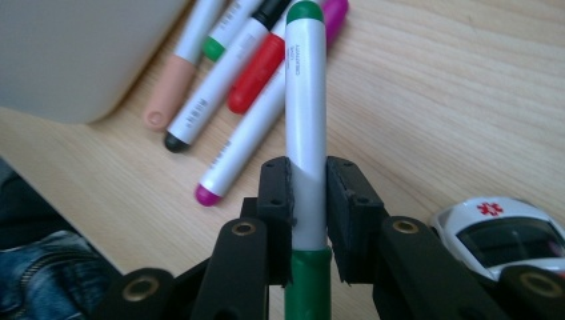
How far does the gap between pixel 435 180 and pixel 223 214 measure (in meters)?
0.111

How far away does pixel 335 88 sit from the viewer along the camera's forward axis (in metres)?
0.161

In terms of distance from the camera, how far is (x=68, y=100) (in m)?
0.159

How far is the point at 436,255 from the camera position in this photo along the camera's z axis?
2.38 inches

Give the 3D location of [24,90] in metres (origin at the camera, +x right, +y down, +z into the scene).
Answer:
(-0.126, -0.034, 0.141)

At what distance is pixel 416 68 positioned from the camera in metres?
0.152

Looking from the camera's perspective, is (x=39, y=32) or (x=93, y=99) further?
(x=93, y=99)

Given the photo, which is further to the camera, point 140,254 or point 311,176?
point 140,254

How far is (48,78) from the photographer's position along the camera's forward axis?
0.475 ft

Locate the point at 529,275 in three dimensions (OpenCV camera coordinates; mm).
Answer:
(49, 23, 56)

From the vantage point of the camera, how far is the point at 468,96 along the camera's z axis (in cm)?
14.3

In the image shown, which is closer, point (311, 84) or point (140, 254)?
point (311, 84)

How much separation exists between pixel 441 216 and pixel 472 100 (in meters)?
0.063

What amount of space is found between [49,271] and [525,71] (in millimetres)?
328

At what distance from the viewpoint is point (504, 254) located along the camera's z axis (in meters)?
0.100

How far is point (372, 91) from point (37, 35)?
16.2cm

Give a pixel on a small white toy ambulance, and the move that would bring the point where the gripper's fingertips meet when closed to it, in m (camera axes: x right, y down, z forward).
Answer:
[497,231], offset (0.070, 0.020, -0.007)

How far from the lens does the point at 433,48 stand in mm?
152
